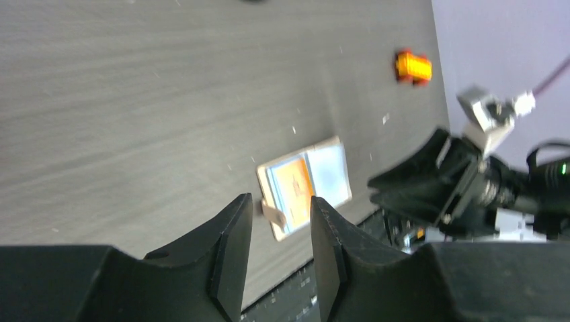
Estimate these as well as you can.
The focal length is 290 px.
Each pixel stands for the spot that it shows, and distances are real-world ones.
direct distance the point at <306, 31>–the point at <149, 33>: 8.9 in
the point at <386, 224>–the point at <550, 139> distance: 17.1 in
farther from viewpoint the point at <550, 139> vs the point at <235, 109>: the point at <550, 139>
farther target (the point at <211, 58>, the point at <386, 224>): the point at <386, 224>
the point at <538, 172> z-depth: 12.4 in
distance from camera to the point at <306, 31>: 16.9 in
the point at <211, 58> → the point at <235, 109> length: 2.5 in
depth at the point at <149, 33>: 11.5 in
